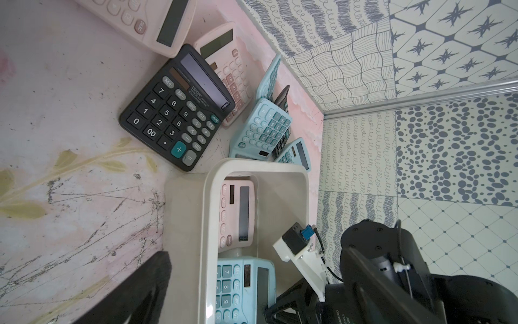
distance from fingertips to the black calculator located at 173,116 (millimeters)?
236 mm
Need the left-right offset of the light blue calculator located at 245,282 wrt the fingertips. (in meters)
Left by 0.016 m
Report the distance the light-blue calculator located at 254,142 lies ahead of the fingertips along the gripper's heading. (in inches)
11.6 in
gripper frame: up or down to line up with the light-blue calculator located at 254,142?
Down
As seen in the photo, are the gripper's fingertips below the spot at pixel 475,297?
No
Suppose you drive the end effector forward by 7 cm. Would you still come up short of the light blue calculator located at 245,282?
Yes
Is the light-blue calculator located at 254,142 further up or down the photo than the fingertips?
Up
